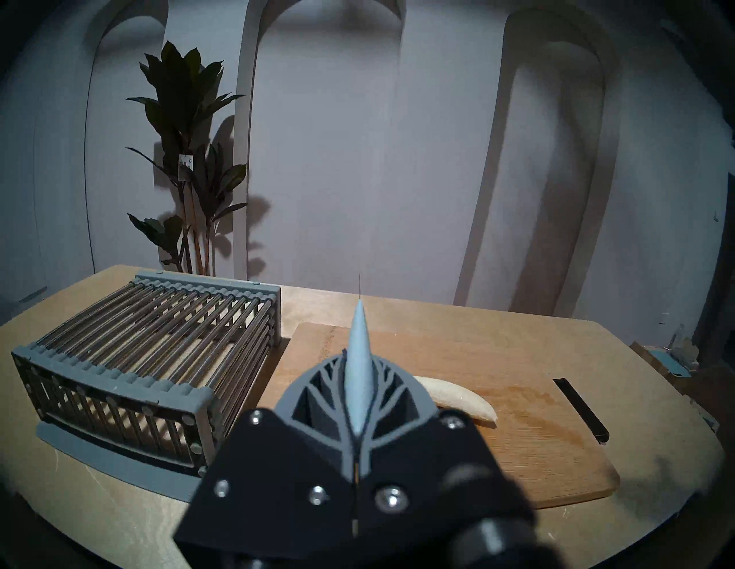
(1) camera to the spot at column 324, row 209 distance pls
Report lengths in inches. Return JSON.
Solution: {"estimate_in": 64.7}
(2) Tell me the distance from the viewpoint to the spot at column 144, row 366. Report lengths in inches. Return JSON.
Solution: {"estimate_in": 8.4}
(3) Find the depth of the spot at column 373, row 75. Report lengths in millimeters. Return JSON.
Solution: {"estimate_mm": 1385}
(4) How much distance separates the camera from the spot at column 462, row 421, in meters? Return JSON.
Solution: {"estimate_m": 0.076}
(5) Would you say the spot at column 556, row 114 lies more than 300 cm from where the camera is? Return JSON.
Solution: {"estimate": false}
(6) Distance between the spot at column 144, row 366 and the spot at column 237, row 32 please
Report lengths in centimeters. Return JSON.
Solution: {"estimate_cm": 167.1}
